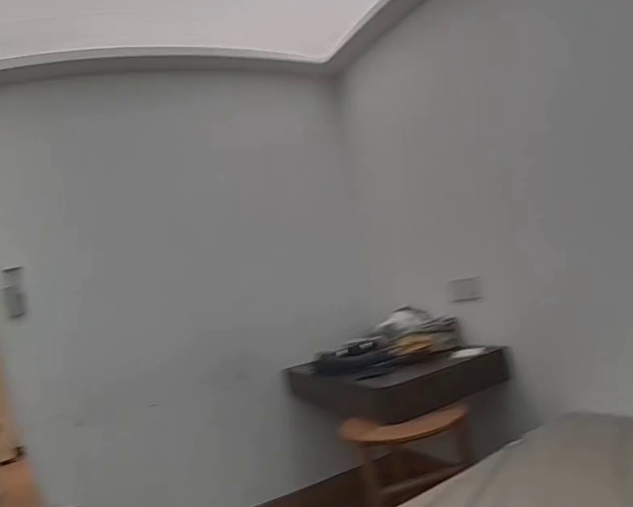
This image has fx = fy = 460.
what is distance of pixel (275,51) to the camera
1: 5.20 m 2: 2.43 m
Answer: 2
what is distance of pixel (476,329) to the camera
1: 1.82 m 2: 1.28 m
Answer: 1
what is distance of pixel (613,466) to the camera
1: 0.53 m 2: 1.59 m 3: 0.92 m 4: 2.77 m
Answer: 3
